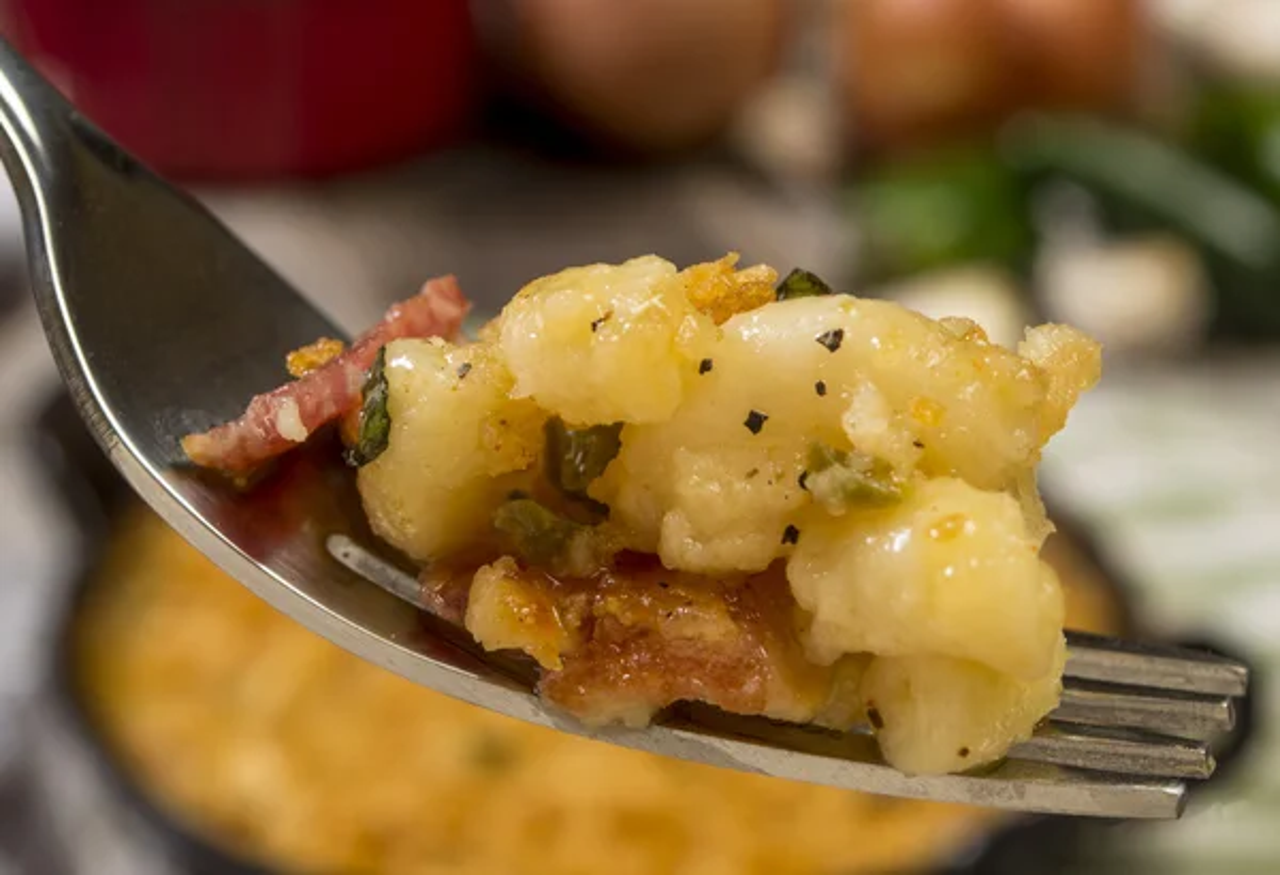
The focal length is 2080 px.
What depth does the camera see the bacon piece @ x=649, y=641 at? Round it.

12 cm.

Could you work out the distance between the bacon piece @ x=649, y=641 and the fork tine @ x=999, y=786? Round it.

2 cm.

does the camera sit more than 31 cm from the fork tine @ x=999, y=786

No.

